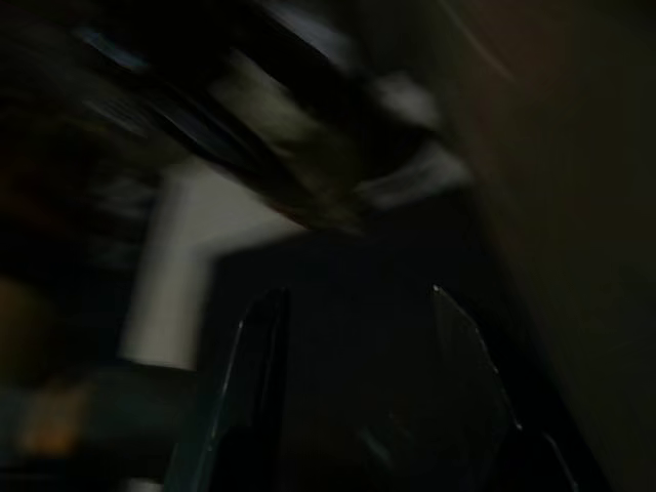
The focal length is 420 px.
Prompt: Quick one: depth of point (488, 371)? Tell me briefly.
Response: Roughly 79 mm from the viewpoint.

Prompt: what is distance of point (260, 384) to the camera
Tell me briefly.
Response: Estimated at 72 mm.

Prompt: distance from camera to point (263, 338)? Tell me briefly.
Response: Estimated at 83 mm.

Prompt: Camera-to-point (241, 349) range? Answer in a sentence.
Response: Point (241, 349) sits about 80 mm away.

